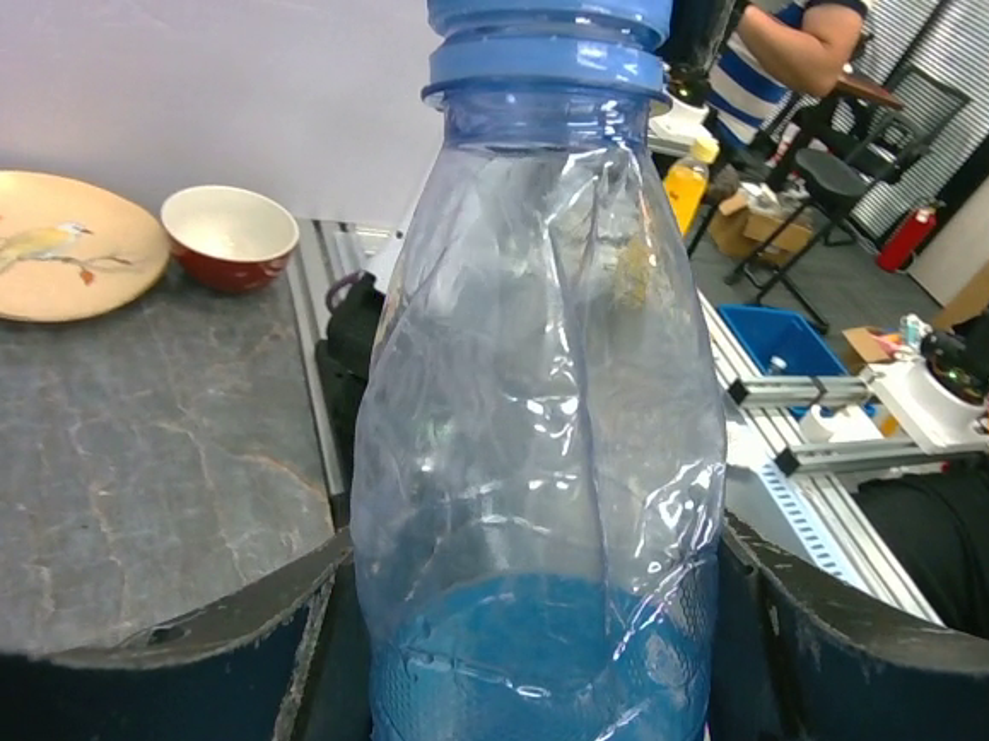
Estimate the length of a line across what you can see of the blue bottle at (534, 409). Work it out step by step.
Physical size ≈ 5.4 cm
Edges: (361, 409), (721, 409)
Size in pixels = 721 - 361 = 360 px
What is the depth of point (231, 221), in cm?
65.2
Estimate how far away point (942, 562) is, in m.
0.845
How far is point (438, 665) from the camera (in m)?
0.087
